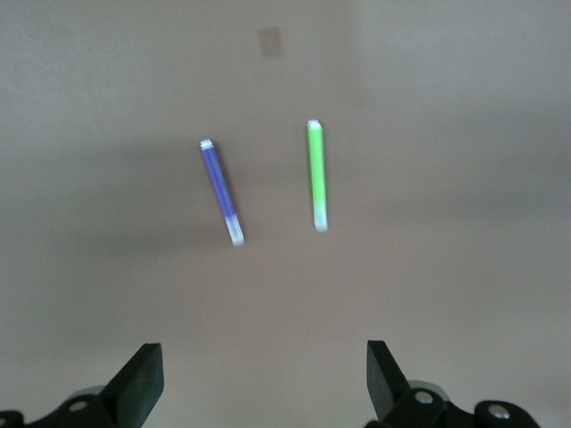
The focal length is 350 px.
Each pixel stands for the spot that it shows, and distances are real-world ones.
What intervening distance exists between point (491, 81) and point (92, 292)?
0.574 m

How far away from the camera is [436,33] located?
377 millimetres

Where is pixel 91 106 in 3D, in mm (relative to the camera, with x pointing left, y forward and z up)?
(226, 394, 128)

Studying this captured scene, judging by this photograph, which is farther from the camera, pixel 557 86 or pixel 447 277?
pixel 447 277

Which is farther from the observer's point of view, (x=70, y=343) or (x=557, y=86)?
(x=70, y=343)

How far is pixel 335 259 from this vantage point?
18.41 inches

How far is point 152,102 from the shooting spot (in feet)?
1.293

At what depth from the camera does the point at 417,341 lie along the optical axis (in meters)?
0.517

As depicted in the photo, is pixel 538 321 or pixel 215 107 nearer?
pixel 215 107

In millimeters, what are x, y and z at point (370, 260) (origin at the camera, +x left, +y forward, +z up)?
(-112, 469, -58)

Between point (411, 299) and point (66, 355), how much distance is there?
1.688ft

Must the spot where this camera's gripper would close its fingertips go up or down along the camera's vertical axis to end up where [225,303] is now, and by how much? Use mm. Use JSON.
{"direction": "down", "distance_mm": 59}

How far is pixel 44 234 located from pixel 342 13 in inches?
17.78

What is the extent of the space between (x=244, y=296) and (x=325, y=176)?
0.659 ft

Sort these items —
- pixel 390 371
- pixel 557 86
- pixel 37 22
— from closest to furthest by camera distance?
pixel 390 371, pixel 37 22, pixel 557 86

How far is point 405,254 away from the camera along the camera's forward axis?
1.534 feet

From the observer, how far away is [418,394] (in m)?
0.106

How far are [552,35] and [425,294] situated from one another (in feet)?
1.129

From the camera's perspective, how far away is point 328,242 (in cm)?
45.9

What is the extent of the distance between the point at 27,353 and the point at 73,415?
1.775 feet

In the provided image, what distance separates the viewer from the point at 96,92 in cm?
38.9

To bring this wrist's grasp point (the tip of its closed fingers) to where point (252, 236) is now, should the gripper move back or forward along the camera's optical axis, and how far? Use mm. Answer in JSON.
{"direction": "forward", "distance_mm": 289}

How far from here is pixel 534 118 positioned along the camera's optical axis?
16.14 inches

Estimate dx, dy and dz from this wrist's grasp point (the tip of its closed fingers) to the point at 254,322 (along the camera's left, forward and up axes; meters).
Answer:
(0.038, 0.334, -0.088)

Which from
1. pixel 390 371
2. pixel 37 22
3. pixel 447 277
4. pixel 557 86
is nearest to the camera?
pixel 390 371

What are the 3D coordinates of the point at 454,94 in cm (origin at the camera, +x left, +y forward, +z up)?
(-19.3, 39.9, 14.3)

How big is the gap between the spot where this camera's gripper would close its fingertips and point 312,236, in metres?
0.297
